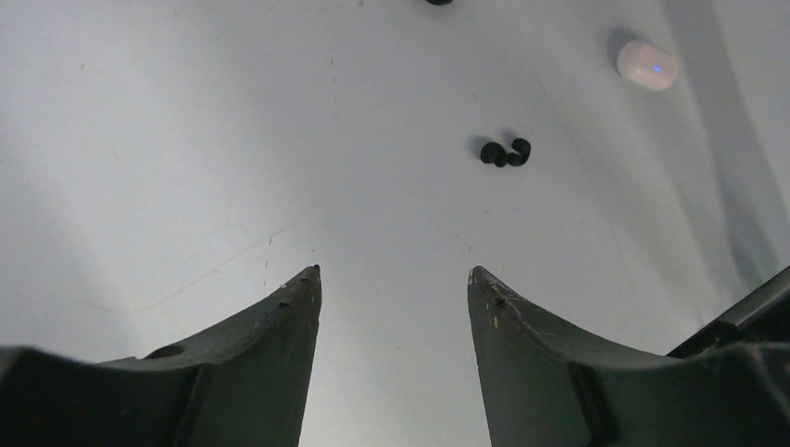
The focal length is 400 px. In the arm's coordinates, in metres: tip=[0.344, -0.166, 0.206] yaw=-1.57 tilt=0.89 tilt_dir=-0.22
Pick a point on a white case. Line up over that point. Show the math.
White case: pixel (646, 64)
Going straight down, the gripper lands at: (337, 245)
Gap right in the image: about 0.304 m
Gap up in the image: about 0.174 m
Image right, in the arm's axes = (cos(yaw), sin(yaw)) = (cos(-1.57), sin(-1.57)) = (0.001, -1.000)
Image up, in the arm's axes = (-sin(yaw), cos(yaw)) = (1.000, 0.001)
Move = gap right * image right + gap up * image up = 0.304 * (0.001, -1.000) + 0.174 * (1.000, 0.001) = (0.174, -0.304) m
Target = tip + move = (0.344, -0.166) + (0.174, -0.304) = (0.518, -0.470) m
Distance to move = sqrt(0.174^2 + (-0.304)^2) = 0.350 m
Lined up to begin with (within 0.02 m)? 0.350 >= 0.02, so no
